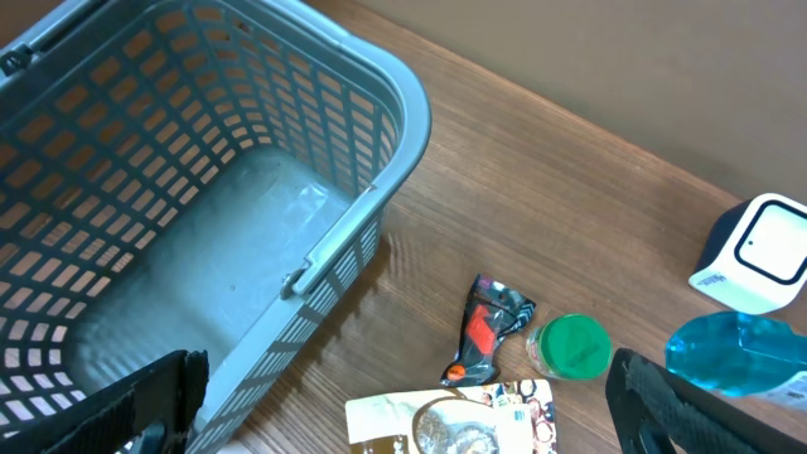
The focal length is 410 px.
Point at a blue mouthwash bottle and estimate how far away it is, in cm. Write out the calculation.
Pixel: (735, 352)
Edges: (733, 395), (748, 316)
Span in pixels = √((748 − 733)² + (395 − 316)²) = 80 px
Physical span ≈ 4.5 cm
Distance = focal length × physical span ÷ span in pixels = 410 × 4.5 ÷ 80 = 23.1 cm
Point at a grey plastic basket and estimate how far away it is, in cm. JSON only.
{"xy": [174, 96], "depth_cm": 43.6}
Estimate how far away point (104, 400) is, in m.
0.070
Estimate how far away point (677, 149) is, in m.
0.588
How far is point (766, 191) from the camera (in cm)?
56.2
